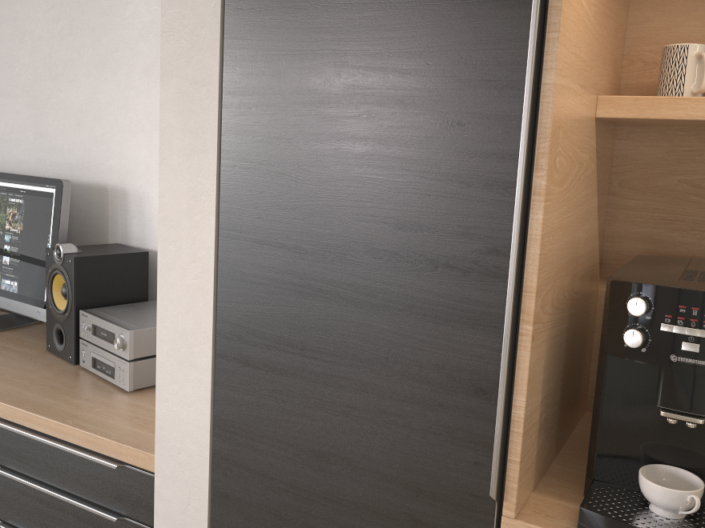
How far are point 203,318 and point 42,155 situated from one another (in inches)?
55.7

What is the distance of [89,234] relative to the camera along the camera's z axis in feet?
7.95

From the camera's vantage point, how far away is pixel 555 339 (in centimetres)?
127

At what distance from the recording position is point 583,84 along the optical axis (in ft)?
4.01

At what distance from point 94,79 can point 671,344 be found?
1958mm

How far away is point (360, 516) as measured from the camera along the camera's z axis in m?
1.31

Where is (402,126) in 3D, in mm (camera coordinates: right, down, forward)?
(83, -228, 1174)

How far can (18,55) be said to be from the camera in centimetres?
249

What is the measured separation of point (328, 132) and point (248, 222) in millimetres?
242

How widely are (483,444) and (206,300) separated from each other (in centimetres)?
61

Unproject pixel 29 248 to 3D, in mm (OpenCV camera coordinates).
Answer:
(-1063, -51, 2327)

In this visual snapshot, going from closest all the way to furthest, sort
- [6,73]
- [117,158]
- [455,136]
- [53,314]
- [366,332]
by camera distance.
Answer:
[455,136]
[366,332]
[53,314]
[117,158]
[6,73]

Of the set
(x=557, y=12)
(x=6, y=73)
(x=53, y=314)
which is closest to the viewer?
(x=557, y=12)

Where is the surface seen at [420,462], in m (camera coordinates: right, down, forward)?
(0.12, 0.34, 1.23)

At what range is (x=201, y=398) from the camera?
1457 millimetres

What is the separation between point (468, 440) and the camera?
46.6 inches

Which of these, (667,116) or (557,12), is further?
(667,116)

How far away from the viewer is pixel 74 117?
239cm

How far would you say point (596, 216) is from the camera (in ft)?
4.87

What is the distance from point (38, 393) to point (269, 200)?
98cm

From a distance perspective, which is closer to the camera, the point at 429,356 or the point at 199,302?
the point at 429,356

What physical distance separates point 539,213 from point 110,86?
170 cm
